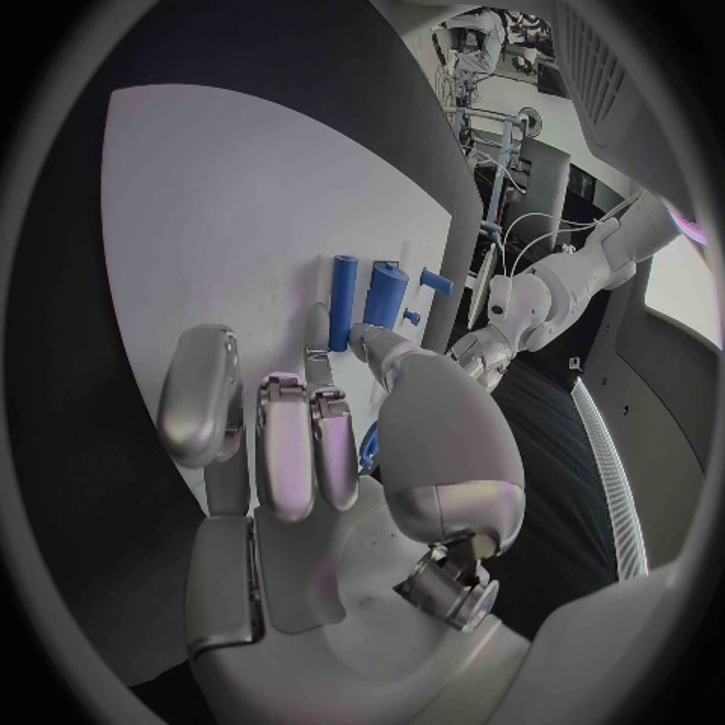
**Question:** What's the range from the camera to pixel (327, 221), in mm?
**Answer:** 118 mm, roughly.

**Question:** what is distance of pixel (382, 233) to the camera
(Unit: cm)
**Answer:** Pixel (382, 233) sits about 16.7 cm away.

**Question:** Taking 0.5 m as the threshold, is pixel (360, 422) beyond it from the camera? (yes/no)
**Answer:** no

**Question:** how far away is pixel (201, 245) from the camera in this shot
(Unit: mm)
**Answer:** Looks like 68 mm.

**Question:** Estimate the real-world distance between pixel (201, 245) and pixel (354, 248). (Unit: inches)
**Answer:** roughly 4.2 in

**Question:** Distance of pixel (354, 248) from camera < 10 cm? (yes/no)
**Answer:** no

